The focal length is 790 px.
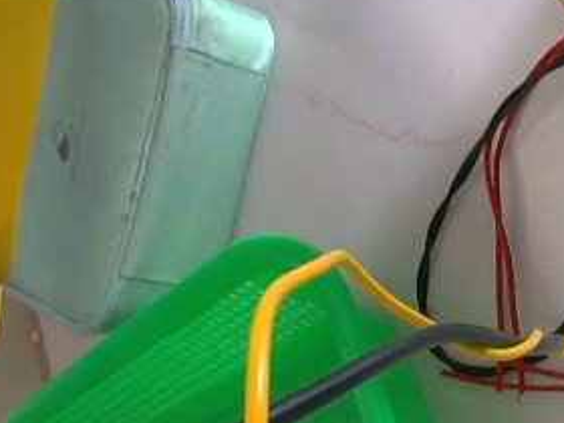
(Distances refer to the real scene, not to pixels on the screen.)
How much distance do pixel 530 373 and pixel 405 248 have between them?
10.5 centimetres

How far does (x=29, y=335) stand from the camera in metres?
0.785

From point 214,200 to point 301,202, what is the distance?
64 mm

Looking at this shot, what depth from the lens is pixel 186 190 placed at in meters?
0.539

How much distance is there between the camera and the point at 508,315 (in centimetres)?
41.9

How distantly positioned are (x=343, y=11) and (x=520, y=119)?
0.159 m

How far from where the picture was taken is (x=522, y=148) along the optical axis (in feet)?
1.412

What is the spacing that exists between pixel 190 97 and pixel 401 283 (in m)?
0.185

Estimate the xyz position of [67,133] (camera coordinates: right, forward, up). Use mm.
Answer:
(-161, 591, 58)

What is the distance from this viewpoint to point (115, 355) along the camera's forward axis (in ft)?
1.633

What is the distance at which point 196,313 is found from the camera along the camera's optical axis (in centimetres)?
46.2

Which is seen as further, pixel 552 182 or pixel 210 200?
pixel 210 200

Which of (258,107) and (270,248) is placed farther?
(258,107)

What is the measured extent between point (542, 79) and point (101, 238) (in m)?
0.296

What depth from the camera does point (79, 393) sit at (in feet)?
1.756

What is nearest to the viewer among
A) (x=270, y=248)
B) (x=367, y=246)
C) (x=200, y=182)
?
(x=270, y=248)

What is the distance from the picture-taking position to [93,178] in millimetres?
556

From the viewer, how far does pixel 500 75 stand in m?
0.446

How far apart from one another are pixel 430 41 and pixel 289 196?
137mm

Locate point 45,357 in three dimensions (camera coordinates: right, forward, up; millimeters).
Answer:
(-234, 765, -144)

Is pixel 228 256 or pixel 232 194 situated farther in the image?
pixel 232 194

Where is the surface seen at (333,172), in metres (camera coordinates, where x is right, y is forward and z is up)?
(0.033, 0.520, 0.025)

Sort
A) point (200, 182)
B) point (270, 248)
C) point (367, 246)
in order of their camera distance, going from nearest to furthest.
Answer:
point (270, 248) < point (367, 246) < point (200, 182)
